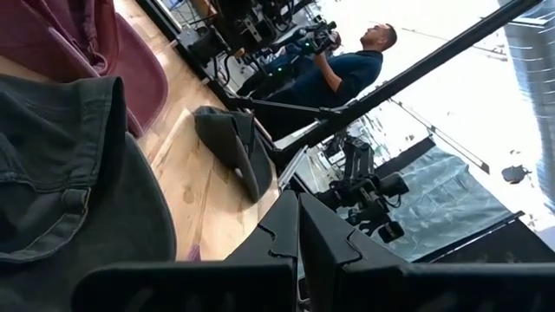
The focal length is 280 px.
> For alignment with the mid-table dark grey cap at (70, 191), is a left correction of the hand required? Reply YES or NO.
YES
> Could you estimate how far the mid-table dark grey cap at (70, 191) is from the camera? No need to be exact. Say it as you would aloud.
twenty-one centimetres
